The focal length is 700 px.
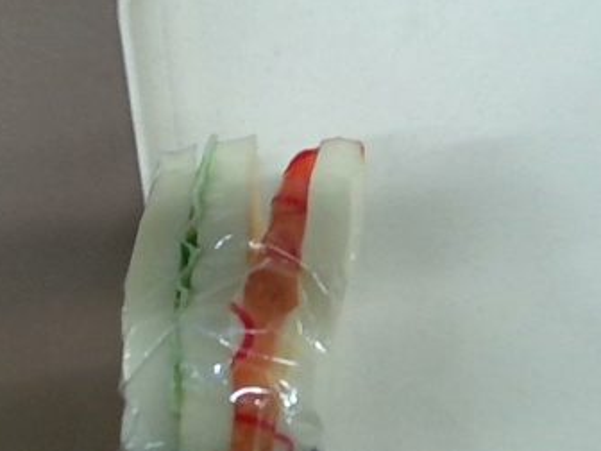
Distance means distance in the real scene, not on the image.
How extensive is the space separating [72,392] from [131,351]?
0.149 m

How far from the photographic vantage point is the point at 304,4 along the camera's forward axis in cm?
22.5

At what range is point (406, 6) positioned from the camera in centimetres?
22.1

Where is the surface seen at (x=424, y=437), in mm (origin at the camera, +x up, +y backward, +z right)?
(-76, -251, 45)

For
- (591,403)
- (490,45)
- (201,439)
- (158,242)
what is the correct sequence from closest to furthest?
(201,439), (158,242), (490,45), (591,403)

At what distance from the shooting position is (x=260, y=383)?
0.129 meters

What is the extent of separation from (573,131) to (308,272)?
12.5cm

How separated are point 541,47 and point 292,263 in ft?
0.418

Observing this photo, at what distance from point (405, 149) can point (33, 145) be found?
13.2cm

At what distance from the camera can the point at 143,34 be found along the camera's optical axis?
0.231 m

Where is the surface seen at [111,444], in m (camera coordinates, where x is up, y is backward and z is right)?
(-0.084, -0.271, -0.073)

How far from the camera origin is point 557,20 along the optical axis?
8.50 inches

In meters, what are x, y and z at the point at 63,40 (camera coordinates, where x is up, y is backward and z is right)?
(0.065, -0.240, -0.083)

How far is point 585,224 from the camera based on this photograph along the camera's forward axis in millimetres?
228

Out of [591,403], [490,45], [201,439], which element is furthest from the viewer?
[591,403]

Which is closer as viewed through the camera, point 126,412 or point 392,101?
point 126,412

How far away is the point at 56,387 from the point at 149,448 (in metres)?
0.157

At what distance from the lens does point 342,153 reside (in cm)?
16.1

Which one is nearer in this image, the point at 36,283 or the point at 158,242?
the point at 158,242

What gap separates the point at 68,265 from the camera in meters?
0.257

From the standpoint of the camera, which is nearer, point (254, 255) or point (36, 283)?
point (254, 255)

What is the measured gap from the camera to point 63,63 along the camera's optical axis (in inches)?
9.50

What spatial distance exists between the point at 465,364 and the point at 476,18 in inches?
4.61
